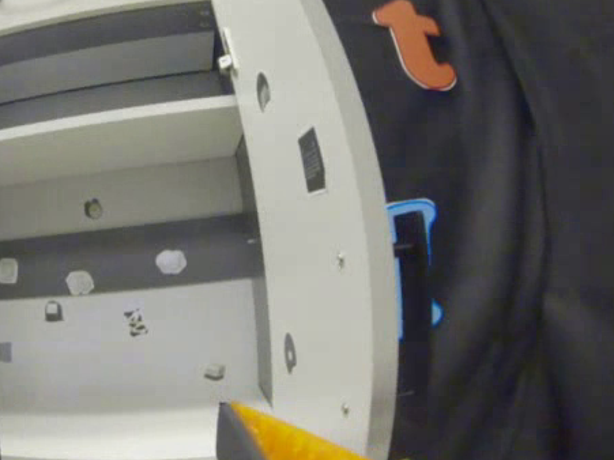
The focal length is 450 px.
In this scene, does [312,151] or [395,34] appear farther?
[395,34]

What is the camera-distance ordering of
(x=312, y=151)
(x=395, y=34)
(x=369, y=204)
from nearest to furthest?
(x=369, y=204), (x=312, y=151), (x=395, y=34)

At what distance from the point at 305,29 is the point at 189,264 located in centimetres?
57.3

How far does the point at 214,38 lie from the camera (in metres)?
0.612

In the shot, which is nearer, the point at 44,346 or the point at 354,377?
the point at 354,377

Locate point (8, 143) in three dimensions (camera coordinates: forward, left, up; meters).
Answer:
(0.439, 0.361, 0.130)

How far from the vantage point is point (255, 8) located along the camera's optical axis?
315 millimetres

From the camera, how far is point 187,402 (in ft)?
2.206

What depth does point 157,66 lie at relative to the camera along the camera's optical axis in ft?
2.191

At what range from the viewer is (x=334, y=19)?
92.6 cm

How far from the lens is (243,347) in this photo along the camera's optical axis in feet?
2.424

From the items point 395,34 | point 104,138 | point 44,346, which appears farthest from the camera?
point 395,34

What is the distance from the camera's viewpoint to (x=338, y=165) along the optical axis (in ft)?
0.779

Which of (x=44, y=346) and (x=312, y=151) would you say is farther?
(x=44, y=346)

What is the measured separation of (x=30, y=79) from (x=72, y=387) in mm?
635

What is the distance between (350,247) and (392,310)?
45 mm

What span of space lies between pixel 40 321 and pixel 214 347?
31.9cm

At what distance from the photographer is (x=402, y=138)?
94.3 cm

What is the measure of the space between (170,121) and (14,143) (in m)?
0.206

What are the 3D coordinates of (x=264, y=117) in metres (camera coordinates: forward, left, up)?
(0.377, 0.032, 0.111)

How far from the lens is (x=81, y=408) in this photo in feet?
2.028

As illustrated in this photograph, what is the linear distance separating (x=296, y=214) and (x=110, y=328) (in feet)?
1.716

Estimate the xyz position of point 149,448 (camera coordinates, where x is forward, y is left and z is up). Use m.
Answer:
(0.476, 0.174, -0.324)
